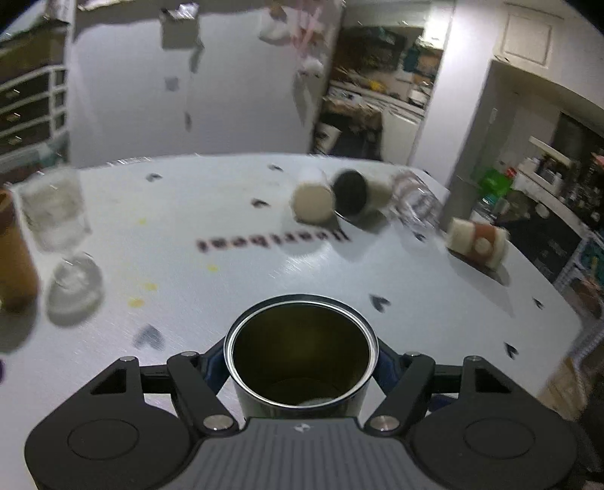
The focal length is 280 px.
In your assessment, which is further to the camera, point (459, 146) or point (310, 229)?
point (459, 146)

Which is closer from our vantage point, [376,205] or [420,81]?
[376,205]

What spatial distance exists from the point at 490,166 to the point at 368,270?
2.071 meters

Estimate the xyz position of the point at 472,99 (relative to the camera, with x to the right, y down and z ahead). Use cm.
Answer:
(111.5, -115.4, 131.8)

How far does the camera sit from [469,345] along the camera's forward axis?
296 mm

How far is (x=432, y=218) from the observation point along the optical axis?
0.473 m

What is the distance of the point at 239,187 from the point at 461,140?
1.733m

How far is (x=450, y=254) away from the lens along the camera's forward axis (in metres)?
0.449

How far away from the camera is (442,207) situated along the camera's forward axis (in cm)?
50.5

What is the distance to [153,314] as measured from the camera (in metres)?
0.250

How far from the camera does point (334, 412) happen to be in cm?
10.5

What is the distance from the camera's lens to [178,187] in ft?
1.456

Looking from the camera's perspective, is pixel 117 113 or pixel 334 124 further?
pixel 334 124

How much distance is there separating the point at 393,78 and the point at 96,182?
3.160m

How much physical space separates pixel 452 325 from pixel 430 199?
239 mm

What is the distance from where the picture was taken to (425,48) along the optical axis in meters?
1.593

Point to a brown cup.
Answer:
(15, 256)

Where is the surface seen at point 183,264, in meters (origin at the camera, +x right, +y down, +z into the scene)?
(-0.137, -0.013, 0.309)

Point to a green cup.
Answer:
[301, 362]
